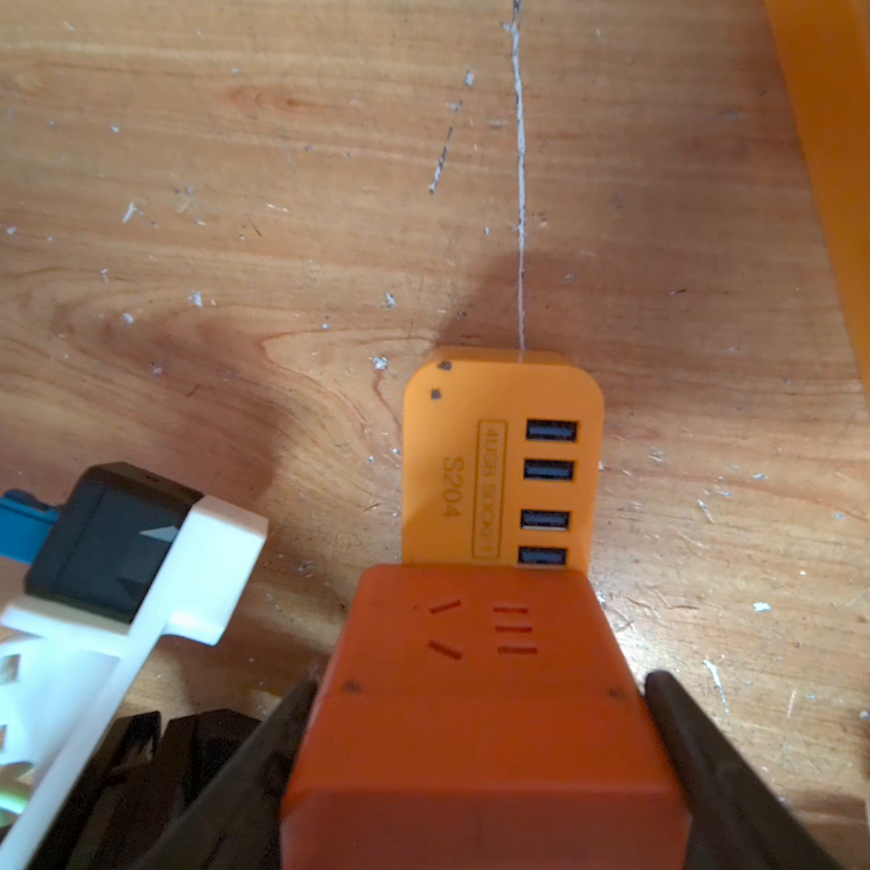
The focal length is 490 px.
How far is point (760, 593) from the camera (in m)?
0.153
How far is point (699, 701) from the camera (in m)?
0.163
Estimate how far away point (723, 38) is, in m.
0.126
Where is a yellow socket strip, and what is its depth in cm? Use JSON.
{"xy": [449, 421], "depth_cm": 11.1}
